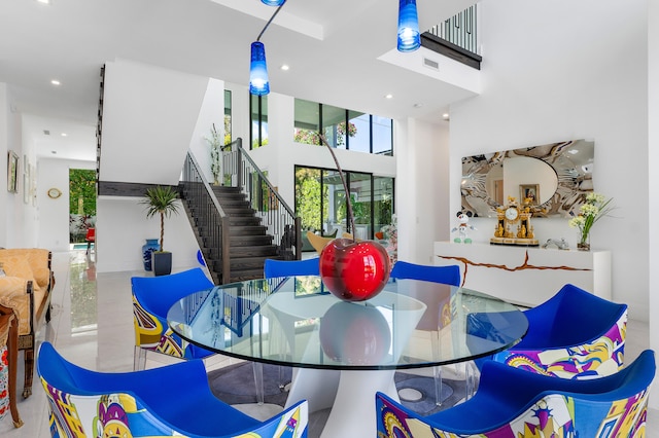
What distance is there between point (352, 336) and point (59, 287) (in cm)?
646

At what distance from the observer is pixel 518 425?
0.81 meters

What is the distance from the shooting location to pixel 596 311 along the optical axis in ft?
5.62

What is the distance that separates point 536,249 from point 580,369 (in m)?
3.51

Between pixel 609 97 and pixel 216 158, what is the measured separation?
7.40 metres

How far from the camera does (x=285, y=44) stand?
4.01 meters

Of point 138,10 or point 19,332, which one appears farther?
point 138,10

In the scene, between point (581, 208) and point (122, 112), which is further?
point (122, 112)

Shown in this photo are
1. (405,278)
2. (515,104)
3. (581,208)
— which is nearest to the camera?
(405,278)

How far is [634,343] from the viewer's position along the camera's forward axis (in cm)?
330

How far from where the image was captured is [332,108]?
10.8 metres

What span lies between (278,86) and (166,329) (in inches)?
161

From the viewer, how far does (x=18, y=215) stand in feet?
23.1

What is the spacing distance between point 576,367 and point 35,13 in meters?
5.03

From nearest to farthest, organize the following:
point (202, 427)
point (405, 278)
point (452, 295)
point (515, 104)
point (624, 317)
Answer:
point (202, 427) < point (624, 317) < point (452, 295) < point (405, 278) < point (515, 104)

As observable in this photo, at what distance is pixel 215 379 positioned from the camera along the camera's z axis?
2.59m

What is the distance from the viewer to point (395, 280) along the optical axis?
8.54 feet

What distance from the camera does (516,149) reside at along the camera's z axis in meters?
5.21

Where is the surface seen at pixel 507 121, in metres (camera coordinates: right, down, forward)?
(2.51, -1.38, 5.37)

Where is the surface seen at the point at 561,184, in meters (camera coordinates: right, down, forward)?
(2.90, -0.43, 4.73)

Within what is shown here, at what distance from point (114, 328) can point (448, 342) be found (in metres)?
3.60

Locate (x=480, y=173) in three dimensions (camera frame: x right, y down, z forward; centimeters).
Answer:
(225, -68, 565)
